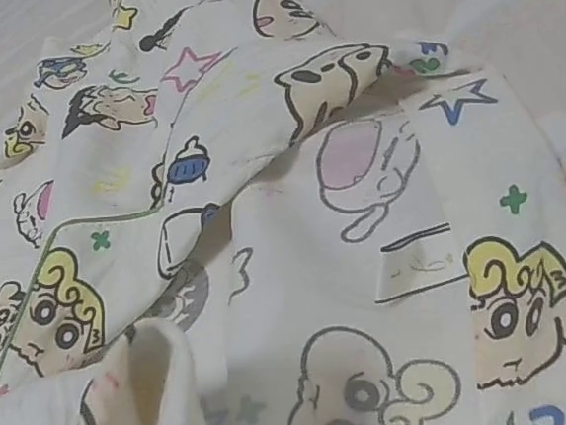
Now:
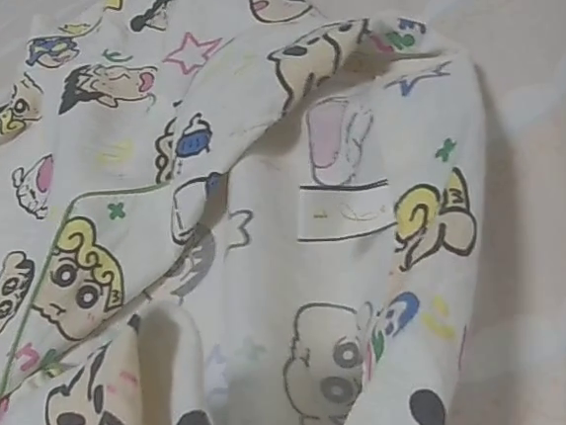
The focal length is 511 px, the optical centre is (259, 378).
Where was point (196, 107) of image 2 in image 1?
[191, 129]
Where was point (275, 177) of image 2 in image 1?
[271, 213]
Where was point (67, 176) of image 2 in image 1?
[63, 203]
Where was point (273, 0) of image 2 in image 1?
[278, 16]
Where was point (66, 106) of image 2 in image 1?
[69, 129]
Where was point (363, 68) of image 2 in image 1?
[383, 94]
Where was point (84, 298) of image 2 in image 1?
[64, 338]
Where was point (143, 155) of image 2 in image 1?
[139, 183]
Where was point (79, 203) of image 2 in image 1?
[62, 232]
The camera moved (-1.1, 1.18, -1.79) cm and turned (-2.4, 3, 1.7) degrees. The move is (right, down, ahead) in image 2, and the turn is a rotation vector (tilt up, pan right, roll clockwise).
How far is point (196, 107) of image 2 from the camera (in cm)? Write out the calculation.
Same point in image 1: (191, 129)
Lens distortion: too large to triangulate
Estimated depth ~ 18.4 cm
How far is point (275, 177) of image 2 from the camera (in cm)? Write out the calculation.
Same point in image 1: (271, 213)
Lens distortion: too large to triangulate
Estimated depth ~ 16.6 cm
